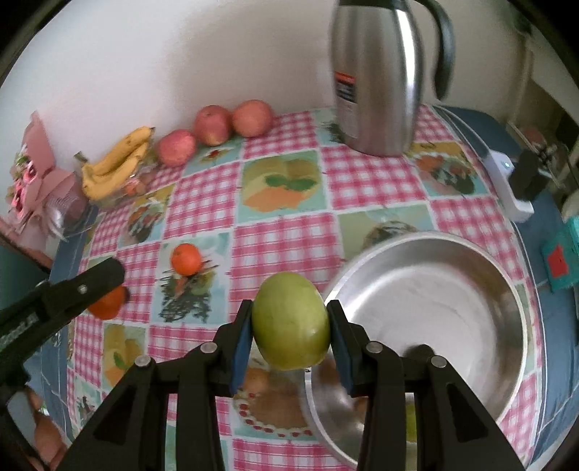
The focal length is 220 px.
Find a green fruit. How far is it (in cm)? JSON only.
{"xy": [290, 324], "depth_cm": 9.5}
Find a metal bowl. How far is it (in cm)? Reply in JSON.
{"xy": [435, 290], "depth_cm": 18.8}
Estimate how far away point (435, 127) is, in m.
0.287
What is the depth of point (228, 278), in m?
0.246
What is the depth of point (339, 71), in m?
0.201
